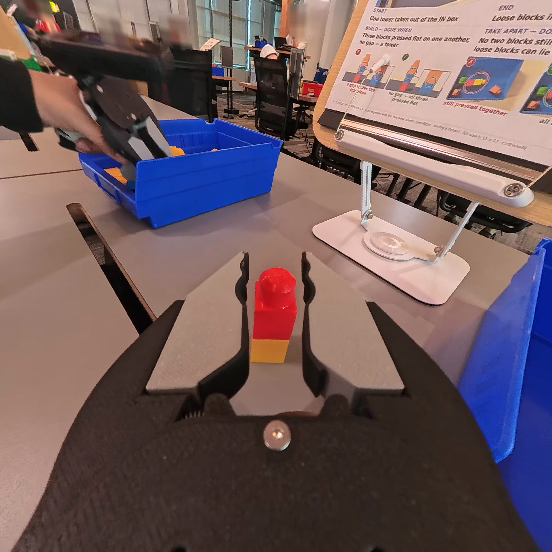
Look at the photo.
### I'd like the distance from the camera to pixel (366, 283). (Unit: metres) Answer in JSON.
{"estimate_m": 0.319}

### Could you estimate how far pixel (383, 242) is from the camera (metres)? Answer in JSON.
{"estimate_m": 0.383}

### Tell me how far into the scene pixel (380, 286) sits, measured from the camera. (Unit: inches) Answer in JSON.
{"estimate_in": 12.5}

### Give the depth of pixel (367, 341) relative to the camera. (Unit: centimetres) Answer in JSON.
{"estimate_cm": 7.7}

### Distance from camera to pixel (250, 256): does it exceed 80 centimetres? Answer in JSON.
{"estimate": false}

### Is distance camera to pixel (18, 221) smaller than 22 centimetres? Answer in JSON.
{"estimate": false}

